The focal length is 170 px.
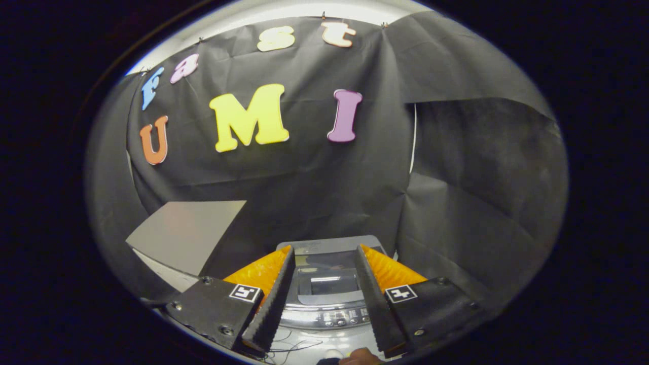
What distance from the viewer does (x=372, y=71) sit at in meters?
0.571

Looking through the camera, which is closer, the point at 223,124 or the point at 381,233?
the point at 223,124

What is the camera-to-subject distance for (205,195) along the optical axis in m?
0.727

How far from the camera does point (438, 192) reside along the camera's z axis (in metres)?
0.613

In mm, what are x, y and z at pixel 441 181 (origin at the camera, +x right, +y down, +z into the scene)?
(478, -39, 588)

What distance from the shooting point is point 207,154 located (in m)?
0.624

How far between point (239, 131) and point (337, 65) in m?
0.548

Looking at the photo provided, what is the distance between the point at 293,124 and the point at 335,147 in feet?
0.759

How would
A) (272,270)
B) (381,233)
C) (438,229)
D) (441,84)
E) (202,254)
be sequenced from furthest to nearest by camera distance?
1. (381,233)
2. (438,229)
3. (441,84)
4. (202,254)
5. (272,270)

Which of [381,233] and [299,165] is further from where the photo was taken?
[381,233]

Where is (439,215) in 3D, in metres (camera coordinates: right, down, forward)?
(0.488, 0.133, 0.607)

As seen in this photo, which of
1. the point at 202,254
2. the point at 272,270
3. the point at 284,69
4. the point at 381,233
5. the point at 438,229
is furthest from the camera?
the point at 381,233

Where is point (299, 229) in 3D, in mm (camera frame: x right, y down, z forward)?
(-177, 280, 963)

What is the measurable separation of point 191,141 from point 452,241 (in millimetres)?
1302

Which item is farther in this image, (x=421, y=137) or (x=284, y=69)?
(x=421, y=137)

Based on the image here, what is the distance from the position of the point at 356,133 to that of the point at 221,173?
2.272ft

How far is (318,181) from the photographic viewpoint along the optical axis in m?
0.831

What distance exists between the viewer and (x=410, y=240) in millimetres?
788

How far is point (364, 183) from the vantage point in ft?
2.897

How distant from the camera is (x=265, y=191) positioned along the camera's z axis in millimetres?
796

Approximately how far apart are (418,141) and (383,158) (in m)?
0.207

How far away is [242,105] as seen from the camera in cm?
54.8

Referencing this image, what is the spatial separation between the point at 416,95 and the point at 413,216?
668 millimetres
